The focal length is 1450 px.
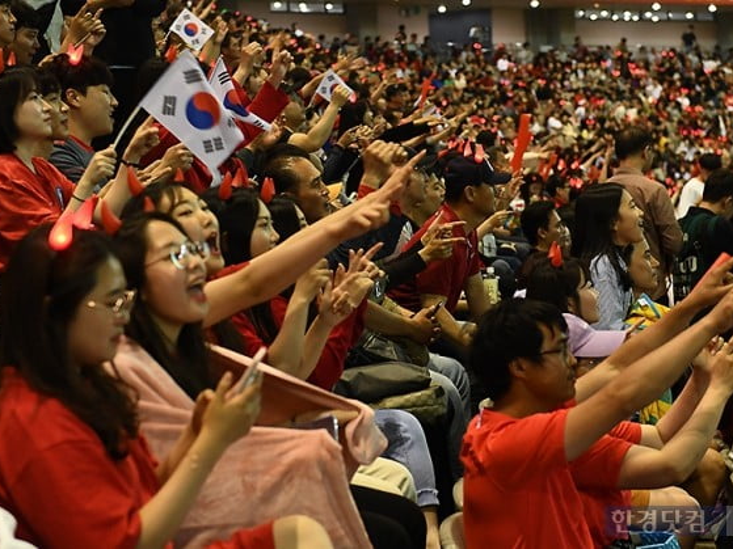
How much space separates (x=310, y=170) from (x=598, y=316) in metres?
1.09

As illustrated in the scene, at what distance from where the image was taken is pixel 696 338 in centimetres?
299

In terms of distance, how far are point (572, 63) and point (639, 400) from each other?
23482 mm

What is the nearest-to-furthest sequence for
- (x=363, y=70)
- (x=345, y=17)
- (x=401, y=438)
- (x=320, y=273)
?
(x=320, y=273)
(x=401, y=438)
(x=363, y=70)
(x=345, y=17)

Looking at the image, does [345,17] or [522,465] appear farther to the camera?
[345,17]

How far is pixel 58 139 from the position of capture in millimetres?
4703

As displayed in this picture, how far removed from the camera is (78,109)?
4969 mm

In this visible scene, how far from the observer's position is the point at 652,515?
4044 millimetres

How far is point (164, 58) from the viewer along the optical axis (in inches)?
245

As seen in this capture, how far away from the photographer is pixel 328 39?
2797cm

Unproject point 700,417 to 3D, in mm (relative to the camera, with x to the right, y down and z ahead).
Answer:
(745, 318, 3233)

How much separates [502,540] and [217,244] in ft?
2.96

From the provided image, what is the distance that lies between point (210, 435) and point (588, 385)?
1.51 meters

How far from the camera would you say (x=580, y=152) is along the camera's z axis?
14687mm

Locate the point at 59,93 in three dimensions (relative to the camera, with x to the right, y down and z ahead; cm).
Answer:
(-96, -56, 453)

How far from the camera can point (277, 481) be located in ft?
8.84

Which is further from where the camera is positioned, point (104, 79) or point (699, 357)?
point (104, 79)

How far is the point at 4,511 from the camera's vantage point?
2.19 meters

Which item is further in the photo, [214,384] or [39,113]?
[39,113]

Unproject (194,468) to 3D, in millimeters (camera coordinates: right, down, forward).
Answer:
(-280, 316, 2366)

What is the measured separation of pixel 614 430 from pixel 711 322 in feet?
2.63

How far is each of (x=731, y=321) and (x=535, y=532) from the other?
61 cm

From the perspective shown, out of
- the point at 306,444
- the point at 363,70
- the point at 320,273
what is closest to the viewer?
the point at 306,444
